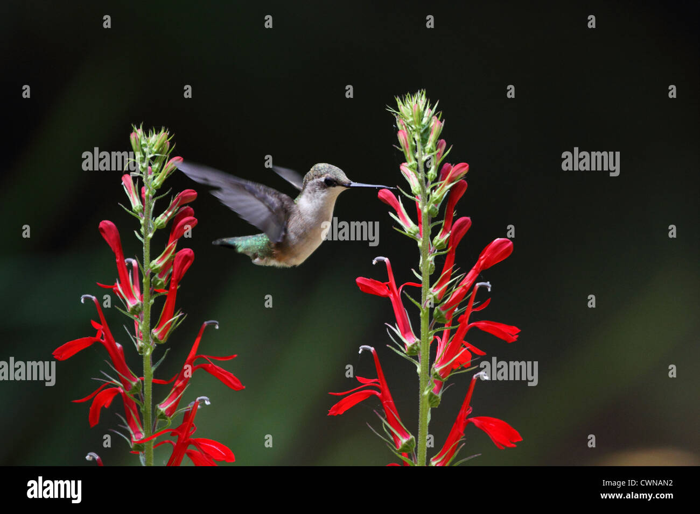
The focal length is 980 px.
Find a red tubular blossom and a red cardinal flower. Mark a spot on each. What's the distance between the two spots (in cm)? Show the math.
Red tubular blossom: at (385, 400), depth ≈ 41.5 cm
Red cardinal flower: at (461, 346), depth ≈ 40.7 cm
Gap in the image plane ≈ 3.9 cm
Depth gap = 41.5 − 40.7 = 0.8 cm
Straight-line distance = √(gap in the image plane² + depth gap²) = √(3.9² + 0.8²) = 4.0 cm
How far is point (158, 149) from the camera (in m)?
0.409
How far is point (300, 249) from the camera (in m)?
0.437
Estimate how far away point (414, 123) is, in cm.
39.9
